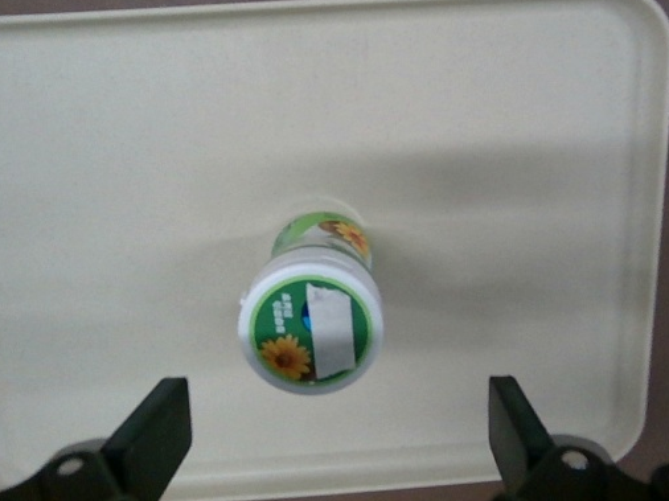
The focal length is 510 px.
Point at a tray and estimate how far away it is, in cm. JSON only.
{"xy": [103, 124], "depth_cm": 24.9}
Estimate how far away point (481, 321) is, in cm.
28.2
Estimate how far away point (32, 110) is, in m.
0.246
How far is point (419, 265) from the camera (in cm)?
27.3
